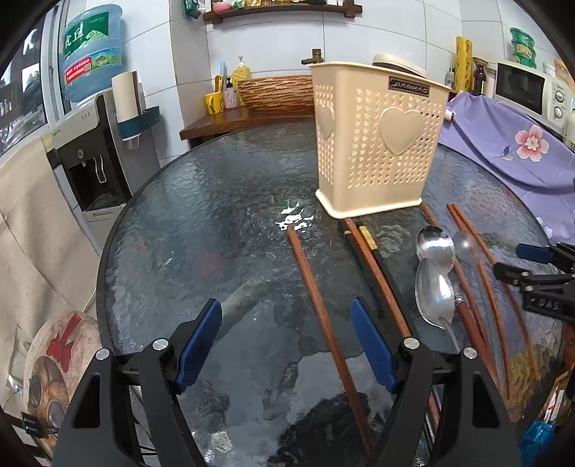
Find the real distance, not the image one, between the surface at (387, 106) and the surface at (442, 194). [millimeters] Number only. 199
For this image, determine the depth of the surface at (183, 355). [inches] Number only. 2.6
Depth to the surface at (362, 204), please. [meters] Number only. 0.227
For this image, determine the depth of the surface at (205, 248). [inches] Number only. 8.3
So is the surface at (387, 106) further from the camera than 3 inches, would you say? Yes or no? Yes.
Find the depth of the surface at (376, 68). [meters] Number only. 0.125
